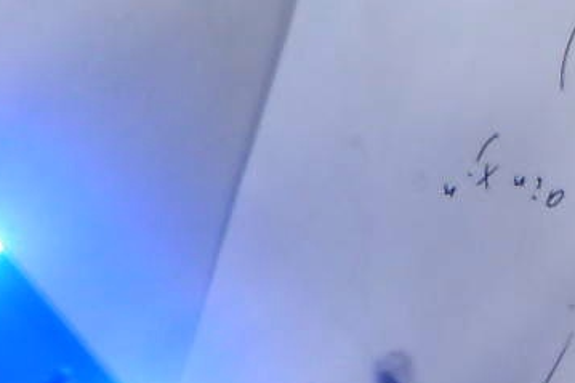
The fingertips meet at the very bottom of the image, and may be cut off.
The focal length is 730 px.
I need the approach-axis distance from the fingertips to the wrinkled paper located at (524,84). Give it in inches. -> 2.5 inches.
Please check if the fingers are aligned to the wrinkled paper located at (524,84) within 1 inch. -> No.
